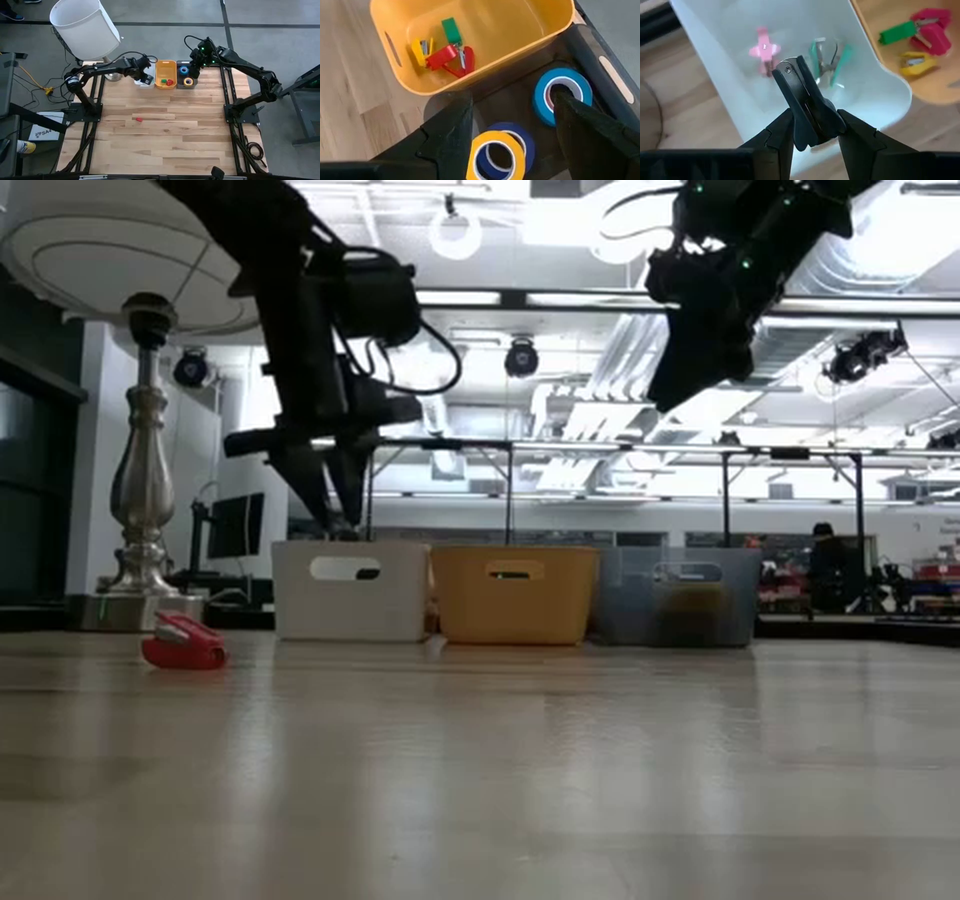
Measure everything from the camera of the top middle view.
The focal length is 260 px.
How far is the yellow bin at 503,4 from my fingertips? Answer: That's about 0.277 meters.
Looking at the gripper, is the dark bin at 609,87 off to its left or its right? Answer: My answer: right.
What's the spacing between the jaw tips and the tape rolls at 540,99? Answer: Estimated at 0.175 meters.
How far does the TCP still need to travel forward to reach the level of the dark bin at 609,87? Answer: 0.165 meters in the pointing direction.
